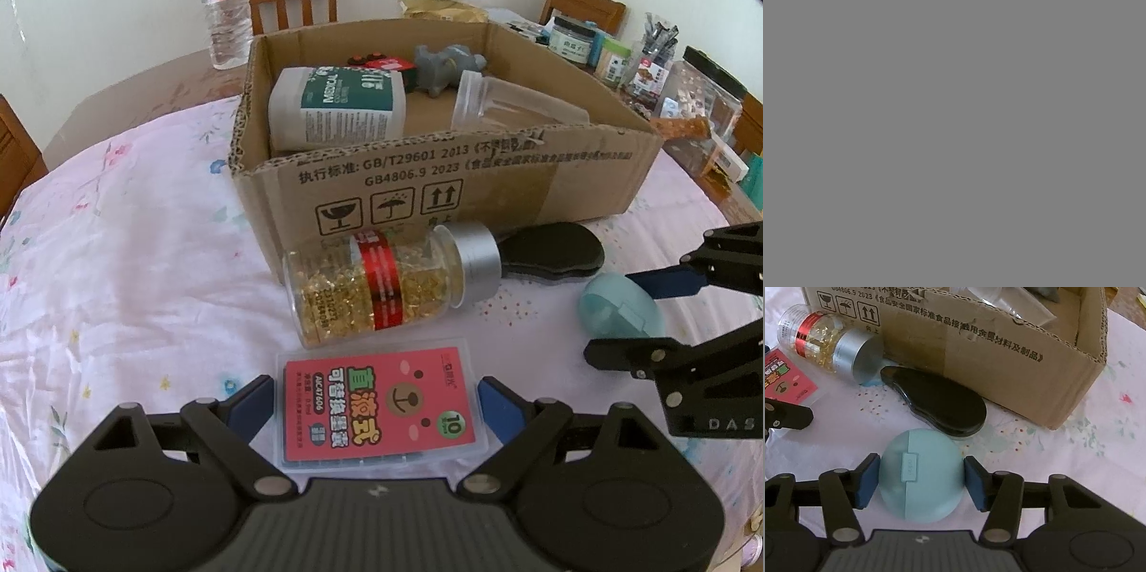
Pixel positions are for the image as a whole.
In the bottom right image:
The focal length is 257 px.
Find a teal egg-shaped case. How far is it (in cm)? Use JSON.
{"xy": [920, 475], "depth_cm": 12.7}
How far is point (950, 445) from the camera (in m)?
0.140
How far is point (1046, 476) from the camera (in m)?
0.158
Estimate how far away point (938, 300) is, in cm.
14.3
